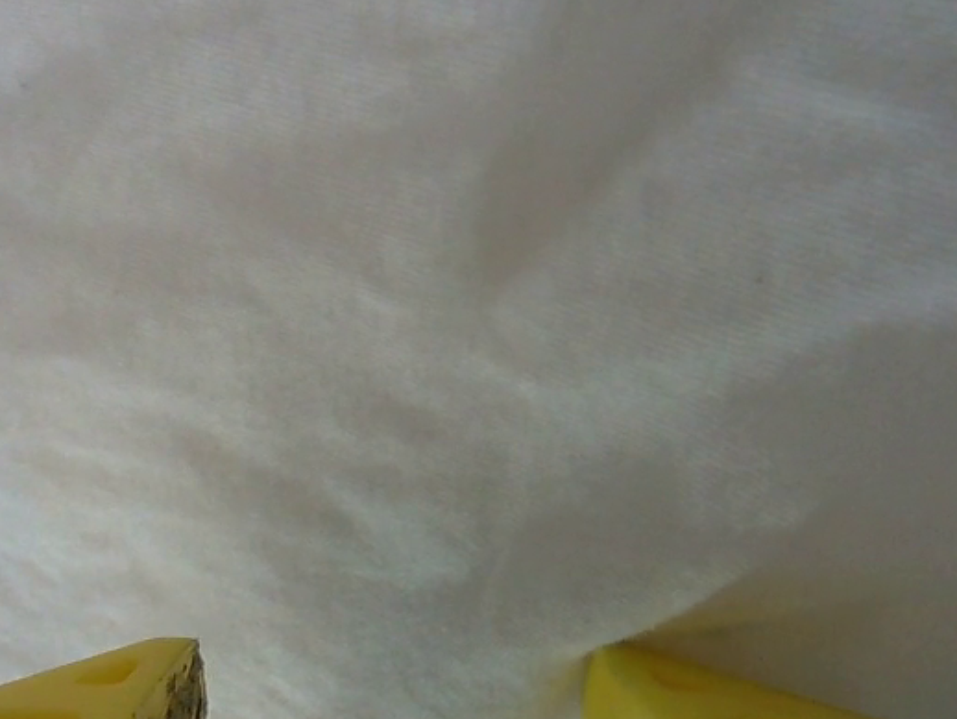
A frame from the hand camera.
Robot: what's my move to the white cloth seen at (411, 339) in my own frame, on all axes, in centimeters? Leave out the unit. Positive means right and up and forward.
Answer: 0.2, 4.2, 1.0
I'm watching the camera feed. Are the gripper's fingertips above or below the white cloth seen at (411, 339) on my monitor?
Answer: below
